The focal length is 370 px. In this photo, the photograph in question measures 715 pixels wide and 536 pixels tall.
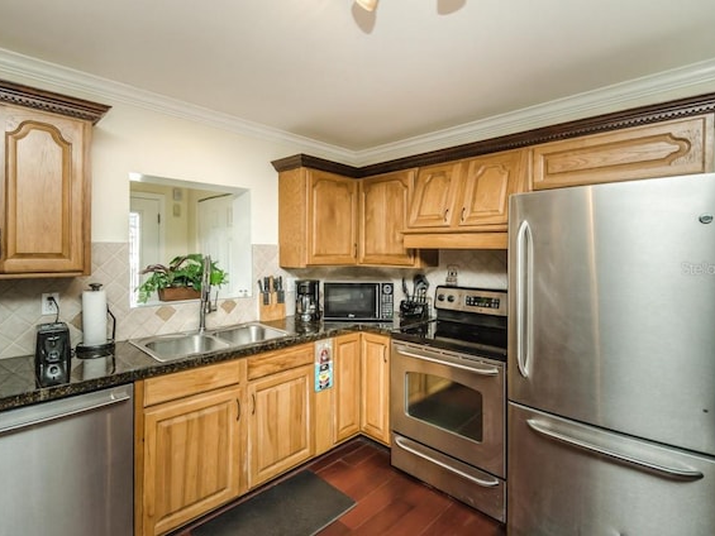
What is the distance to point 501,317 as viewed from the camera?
256 cm

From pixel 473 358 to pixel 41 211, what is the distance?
2276 mm

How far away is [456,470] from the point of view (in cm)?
216

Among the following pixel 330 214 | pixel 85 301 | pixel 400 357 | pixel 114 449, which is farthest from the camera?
pixel 330 214

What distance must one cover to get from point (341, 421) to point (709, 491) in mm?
1892

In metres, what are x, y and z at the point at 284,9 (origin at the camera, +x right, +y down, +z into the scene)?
(-0.30, -1.04, 1.47)

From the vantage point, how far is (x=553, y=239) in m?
1.73

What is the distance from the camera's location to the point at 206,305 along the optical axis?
95.8 inches

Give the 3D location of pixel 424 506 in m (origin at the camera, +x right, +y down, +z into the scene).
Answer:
(0.39, 1.39, 2.15)

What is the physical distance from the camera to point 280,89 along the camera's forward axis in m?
2.16

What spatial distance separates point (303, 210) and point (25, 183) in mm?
1591

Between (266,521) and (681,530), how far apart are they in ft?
6.11

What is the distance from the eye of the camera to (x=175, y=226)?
383 cm

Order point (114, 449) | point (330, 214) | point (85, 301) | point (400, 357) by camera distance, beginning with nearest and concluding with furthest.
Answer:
point (114, 449) < point (85, 301) < point (400, 357) < point (330, 214)

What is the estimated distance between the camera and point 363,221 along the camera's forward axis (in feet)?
10.2

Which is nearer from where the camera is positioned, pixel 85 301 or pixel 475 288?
pixel 85 301

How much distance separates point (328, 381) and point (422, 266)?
1.12 m

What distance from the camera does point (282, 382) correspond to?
7.41 ft

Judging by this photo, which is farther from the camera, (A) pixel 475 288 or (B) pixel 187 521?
(A) pixel 475 288

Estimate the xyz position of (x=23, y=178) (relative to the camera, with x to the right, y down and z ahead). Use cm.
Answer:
(-149, -40, 159)

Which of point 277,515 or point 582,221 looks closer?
point 582,221

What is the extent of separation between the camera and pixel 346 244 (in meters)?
3.06

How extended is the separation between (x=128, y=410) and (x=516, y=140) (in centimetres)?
246
